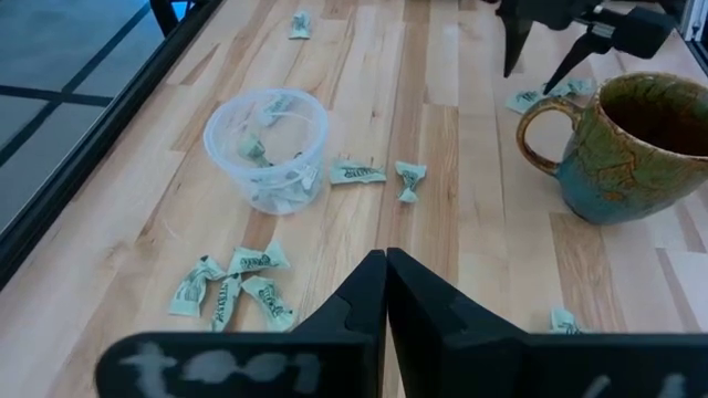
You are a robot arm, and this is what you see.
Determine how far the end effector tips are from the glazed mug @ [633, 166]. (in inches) 9.9in
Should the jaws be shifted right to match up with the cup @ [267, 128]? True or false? False
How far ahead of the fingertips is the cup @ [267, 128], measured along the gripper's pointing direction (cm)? 26.9cm
